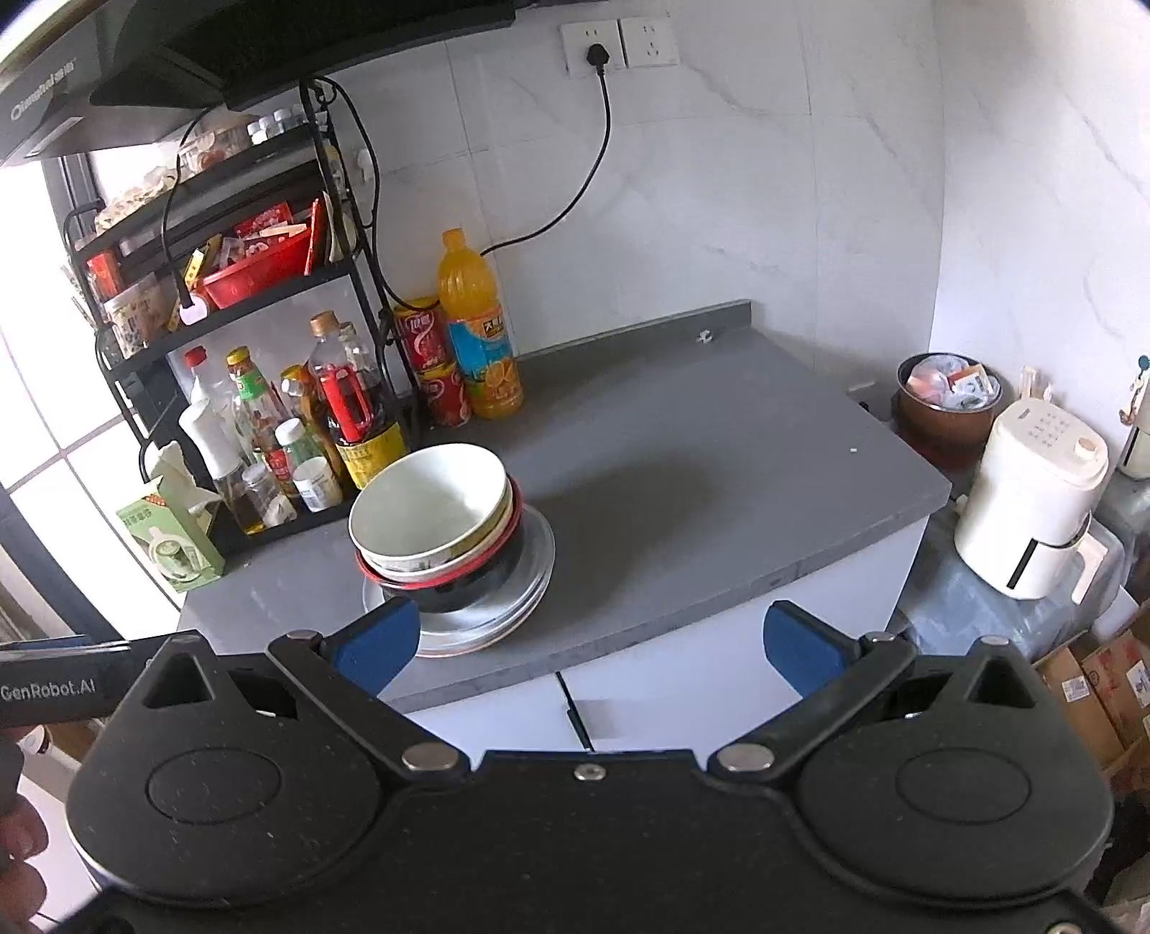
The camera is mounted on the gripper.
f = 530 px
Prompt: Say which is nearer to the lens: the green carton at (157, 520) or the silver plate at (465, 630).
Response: the silver plate

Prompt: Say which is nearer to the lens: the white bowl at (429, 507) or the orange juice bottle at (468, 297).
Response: the white bowl

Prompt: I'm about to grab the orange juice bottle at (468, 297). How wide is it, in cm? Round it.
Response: roughly 8 cm

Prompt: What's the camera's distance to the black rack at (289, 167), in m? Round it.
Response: roughly 0.56 m

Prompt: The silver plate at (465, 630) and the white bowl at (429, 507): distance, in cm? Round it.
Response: roughly 15 cm

